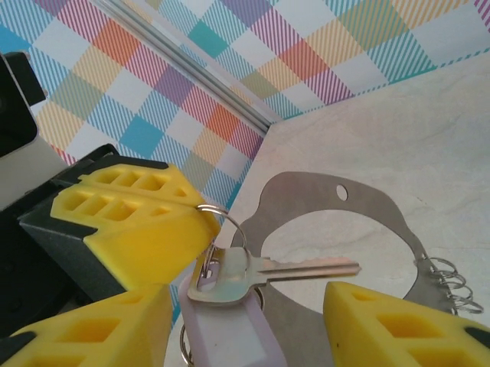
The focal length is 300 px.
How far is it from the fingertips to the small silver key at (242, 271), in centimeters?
1.1 cm.
